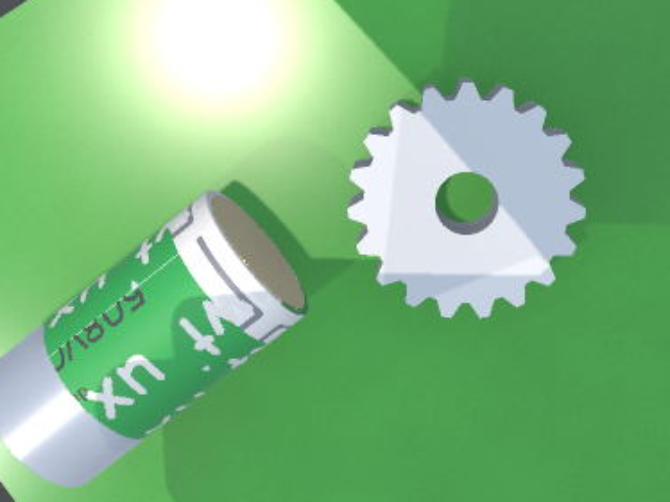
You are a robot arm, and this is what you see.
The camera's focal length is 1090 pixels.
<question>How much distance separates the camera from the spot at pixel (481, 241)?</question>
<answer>7.2 inches</answer>
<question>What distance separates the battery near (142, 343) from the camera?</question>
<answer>6.9 inches</answer>
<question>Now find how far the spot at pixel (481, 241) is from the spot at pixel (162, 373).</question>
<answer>2.2 inches</answer>
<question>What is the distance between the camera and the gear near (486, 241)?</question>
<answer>7.2 inches</answer>
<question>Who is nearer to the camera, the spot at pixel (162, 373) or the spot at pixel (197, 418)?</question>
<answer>The spot at pixel (162, 373)</answer>
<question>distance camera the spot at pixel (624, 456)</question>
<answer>7.9 inches</answer>
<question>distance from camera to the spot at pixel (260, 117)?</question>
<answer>7.5 inches</answer>
